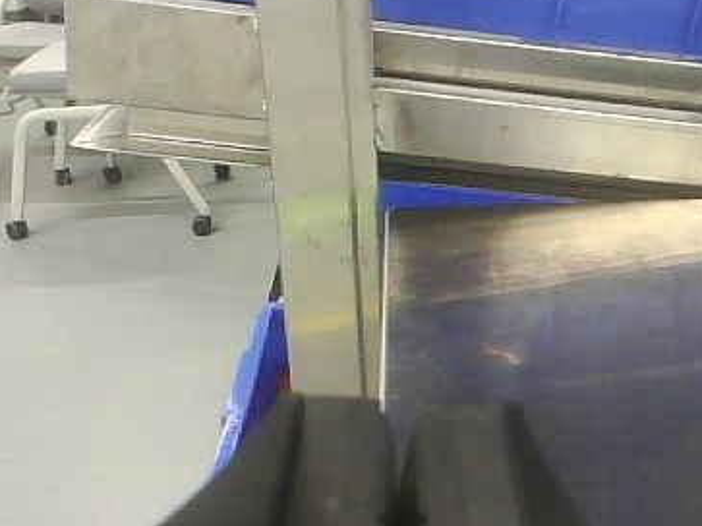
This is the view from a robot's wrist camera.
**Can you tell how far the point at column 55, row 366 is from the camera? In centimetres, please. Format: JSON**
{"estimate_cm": 222.5}

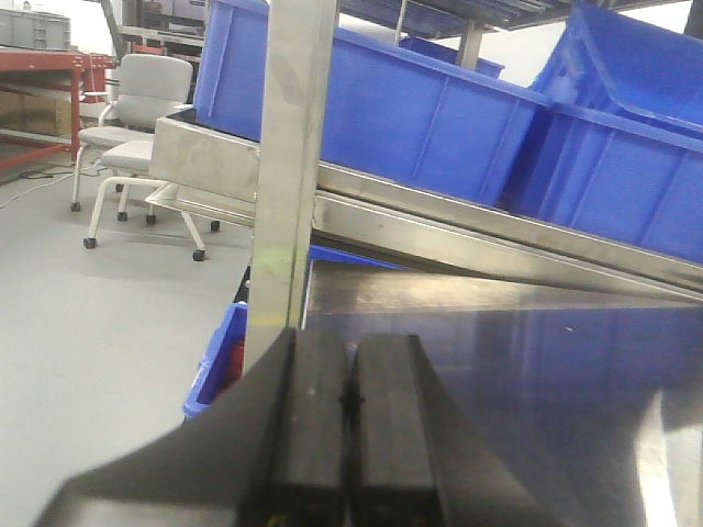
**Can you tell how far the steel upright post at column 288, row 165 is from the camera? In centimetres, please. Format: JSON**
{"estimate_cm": 65.3}

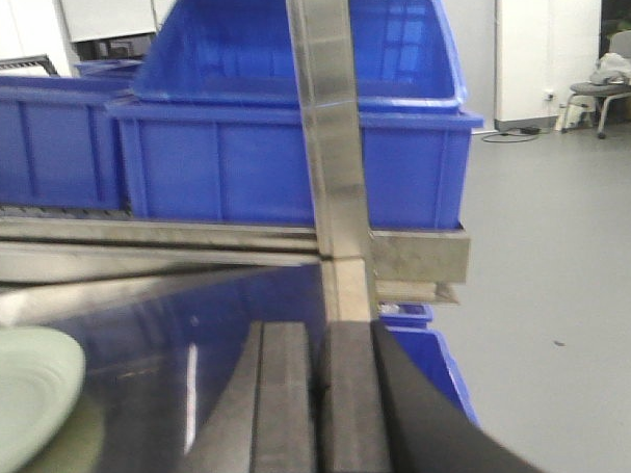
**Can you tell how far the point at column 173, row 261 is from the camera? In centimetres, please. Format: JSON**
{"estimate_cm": 67.2}

